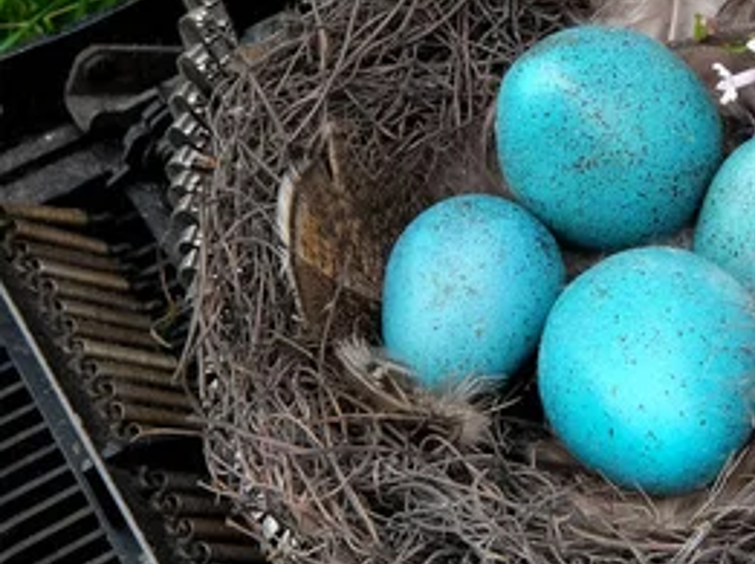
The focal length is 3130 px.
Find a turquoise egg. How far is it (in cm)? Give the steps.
Position in the image: (655, 368)
Edge pixels: (649, 250), (658, 496)
Size in the image = √((658 − 649)² + (496 − 250)²) = 246 px
Actual size ≈ 3.1 cm
Depth = focal length × actual size ÷ size in the image = 3130 × 3.1 ÷ 246 = 39.4 cm
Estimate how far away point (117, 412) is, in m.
0.43
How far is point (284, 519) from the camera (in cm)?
38.4
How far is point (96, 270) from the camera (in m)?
0.46
